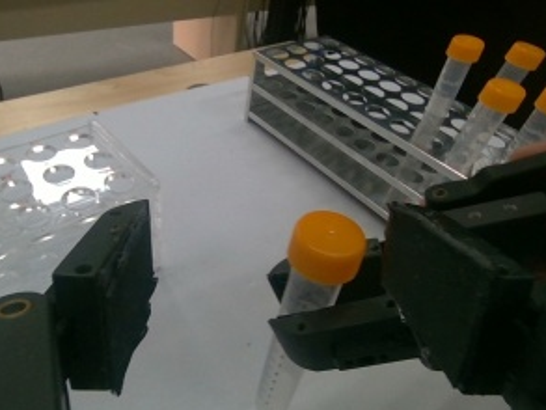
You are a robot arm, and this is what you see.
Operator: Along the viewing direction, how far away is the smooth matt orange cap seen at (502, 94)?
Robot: 22.8 cm
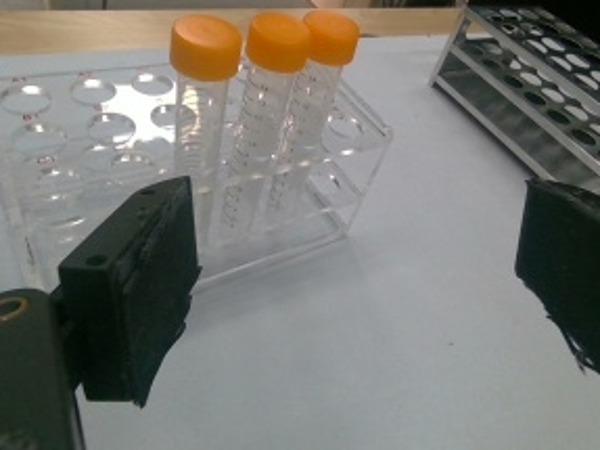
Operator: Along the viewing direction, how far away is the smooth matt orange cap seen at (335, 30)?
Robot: 15.7 cm
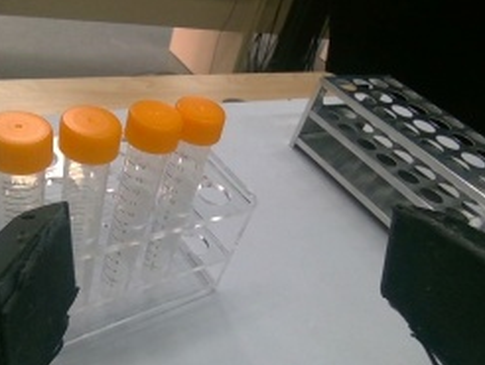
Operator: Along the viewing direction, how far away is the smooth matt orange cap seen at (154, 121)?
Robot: 15.5 cm
